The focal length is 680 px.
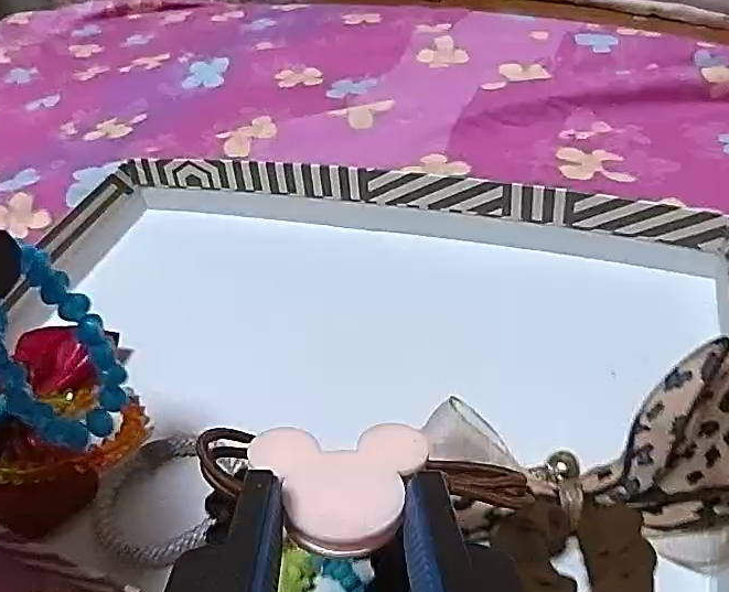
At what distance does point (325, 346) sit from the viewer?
0.29 meters

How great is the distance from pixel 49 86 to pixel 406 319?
0.51m

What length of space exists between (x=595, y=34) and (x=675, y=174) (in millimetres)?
236

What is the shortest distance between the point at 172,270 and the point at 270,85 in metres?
0.25

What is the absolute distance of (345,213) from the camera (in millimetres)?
348

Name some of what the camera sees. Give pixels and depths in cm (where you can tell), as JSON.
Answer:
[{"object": "leopard-print bow", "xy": [699, 410], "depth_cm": 19.0}, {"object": "box", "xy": [435, 190], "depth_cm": 32.3}, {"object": "pink mouse-head charm", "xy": [341, 460], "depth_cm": 13.2}, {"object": "bracelet", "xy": [60, 355]}]

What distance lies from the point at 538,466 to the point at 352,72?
403 mm

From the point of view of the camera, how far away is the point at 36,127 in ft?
1.78

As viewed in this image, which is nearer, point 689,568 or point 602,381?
point 689,568

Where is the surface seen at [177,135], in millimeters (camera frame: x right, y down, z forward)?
(-137, -120, 480)

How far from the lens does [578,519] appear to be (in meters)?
0.19

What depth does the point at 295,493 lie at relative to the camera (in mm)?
126

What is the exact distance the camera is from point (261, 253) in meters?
0.34

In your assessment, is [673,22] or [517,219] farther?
[673,22]

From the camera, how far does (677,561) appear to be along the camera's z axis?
0.19m

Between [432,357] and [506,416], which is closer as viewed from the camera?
[506,416]

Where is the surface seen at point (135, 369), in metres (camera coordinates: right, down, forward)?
(-0.102, 0.033, 0.290)

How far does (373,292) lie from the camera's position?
0.31 m
